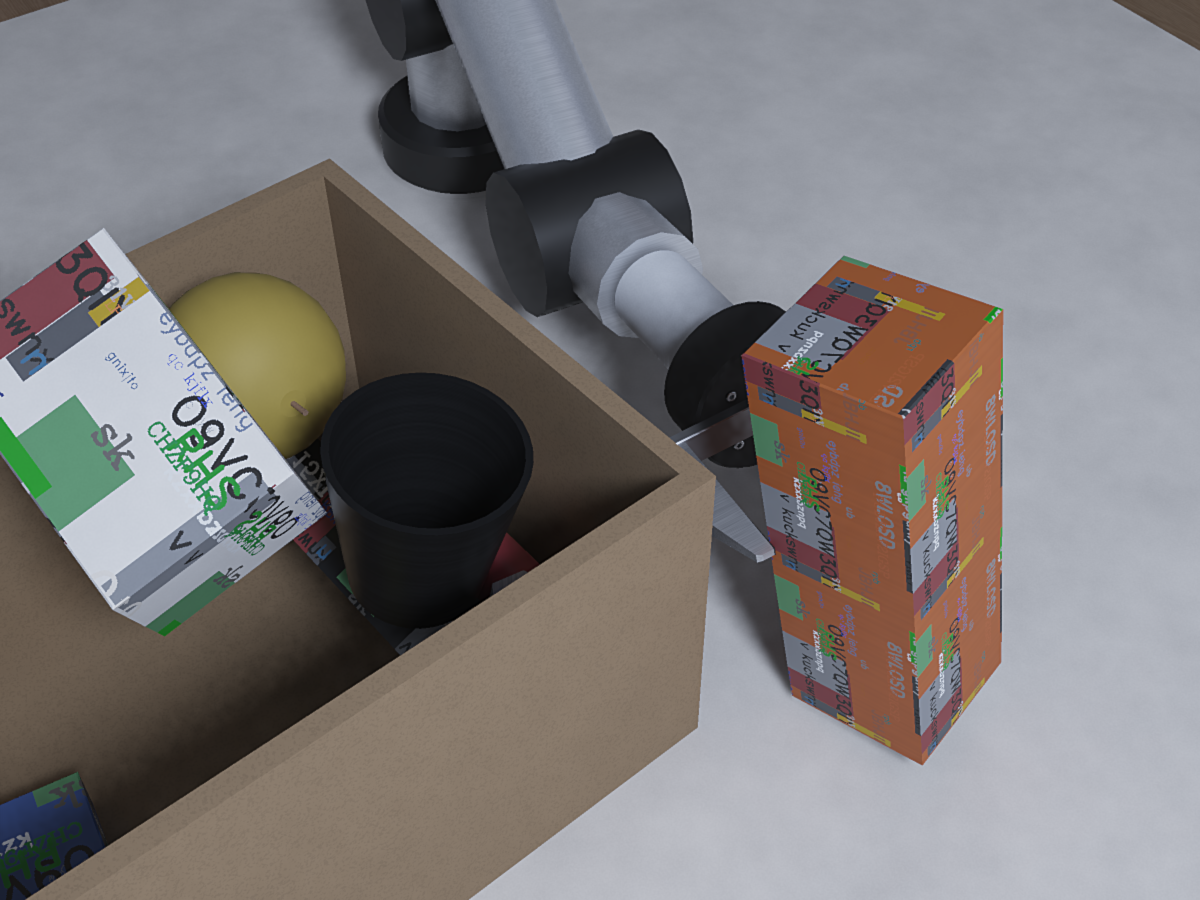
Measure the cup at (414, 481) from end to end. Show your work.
Physical span ≈ 9.8 cm
Opposite edges: (360, 604), (460, 378)
Span in the image = sqrt((460 - 360)^2 + (604 - 378)^2) = 247 px
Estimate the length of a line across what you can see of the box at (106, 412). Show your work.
Physical span ≈ 13.4 cm
Opposite edges: (14, 291), (235, 581)
Span in the image = sqrt((235 - 14)^2 + (581 - 291)^2) = 365 px
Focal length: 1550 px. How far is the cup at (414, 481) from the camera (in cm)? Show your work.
Distance from the camera = focal length * physical span / span in the image = 1550 * 9.8 / 247 = 61.5 cm
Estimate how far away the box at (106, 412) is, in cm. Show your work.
Distance from the camera = focal length * physical span / span in the image = 1550 * 13.4 / 365 = 56.9 cm
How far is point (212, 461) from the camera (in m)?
0.551
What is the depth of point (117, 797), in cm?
67.7
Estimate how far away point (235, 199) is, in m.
0.970
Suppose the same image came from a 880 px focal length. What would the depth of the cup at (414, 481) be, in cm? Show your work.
Distance from the camera = focal length * physical span / span in the image = 880 * 9.8 / 247 = 34.9 cm
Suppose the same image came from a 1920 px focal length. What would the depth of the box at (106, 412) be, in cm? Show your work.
Distance from the camera = focal length * physical span / span in the image = 1920 * 13.4 / 365 = 70.5 cm
